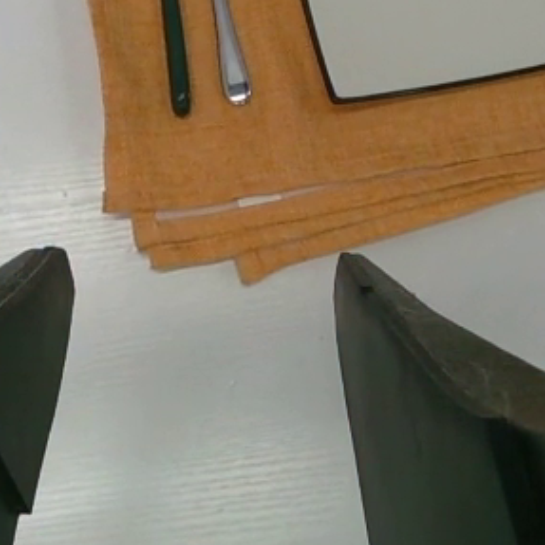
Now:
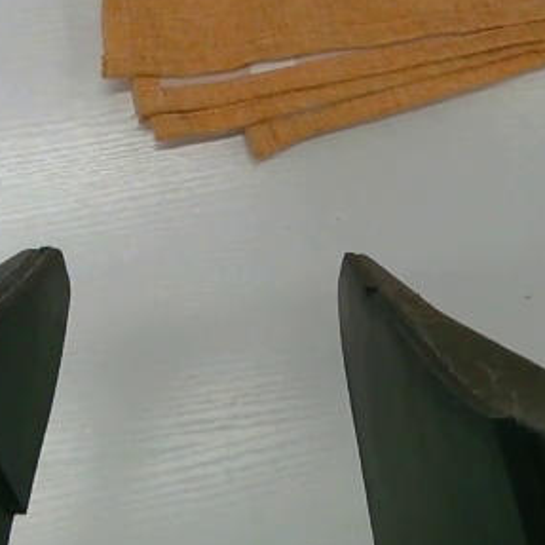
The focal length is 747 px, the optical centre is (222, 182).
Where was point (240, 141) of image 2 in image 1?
[230, 266]
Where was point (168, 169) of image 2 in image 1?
[164, 293]
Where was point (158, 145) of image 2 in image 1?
[154, 271]
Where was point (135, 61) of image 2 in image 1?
[133, 198]
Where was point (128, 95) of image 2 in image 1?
[128, 223]
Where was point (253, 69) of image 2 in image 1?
[241, 202]
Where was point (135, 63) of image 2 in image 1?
[133, 199]
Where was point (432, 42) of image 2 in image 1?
[409, 175]
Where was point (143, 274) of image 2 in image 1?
[139, 388]
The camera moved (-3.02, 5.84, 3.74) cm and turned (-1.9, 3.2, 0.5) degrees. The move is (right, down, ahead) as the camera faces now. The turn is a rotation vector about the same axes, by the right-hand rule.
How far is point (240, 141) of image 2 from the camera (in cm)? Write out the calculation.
Match in image 1: (230, 266)
Lens distortion: small
Without the rotation = (230, 266) rotated by (1.9, -3.2, -0.5) degrees = (189, 241)
Parallax in y = 241 - 141 = 100 px
Pixels from centre = 241 - 182 = 59 px
Depth = (focal length * move down - pixels from centre * move ahead) / parallax = (747 * 5.84 - 59 * 3.74) / 100 = (4362.48 - 220.66) / 100 = 4141.82 / 100 = 41.4 cm
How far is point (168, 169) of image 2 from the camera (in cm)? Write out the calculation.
Match in image 1: (164, 293)
Lens distortion: small
Without the rotation = (164, 293) rotated by (1.9, -3.2, -0.5) degrees = (123, 269)
Parallax in y = 269 - 169 = 100 px
Pixels from centre = 269 - 182 = 87 px
Depth = (focal length * move down - pixels from centre * move ahead) / parallax = (747 * 5.84 - 87 * 3.74) / 100 = (4362.48 - 325.38) / 100 = 4037.1 / 100 = 40.4 cm
